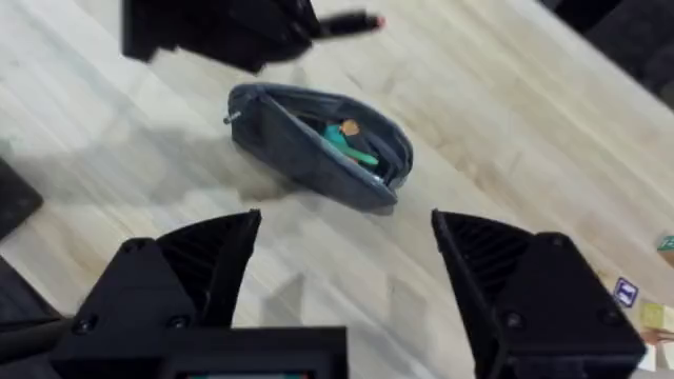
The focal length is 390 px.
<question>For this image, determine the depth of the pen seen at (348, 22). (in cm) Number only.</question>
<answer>26.1</answer>
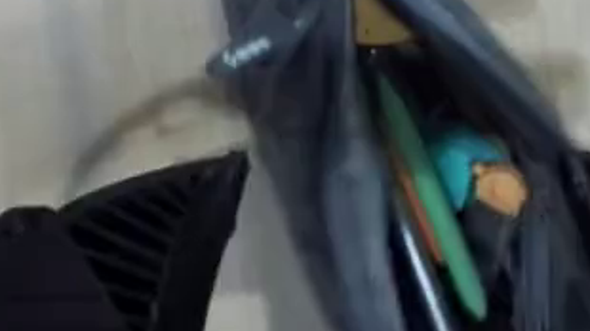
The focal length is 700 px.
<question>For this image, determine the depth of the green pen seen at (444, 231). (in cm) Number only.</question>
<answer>27.4</answer>
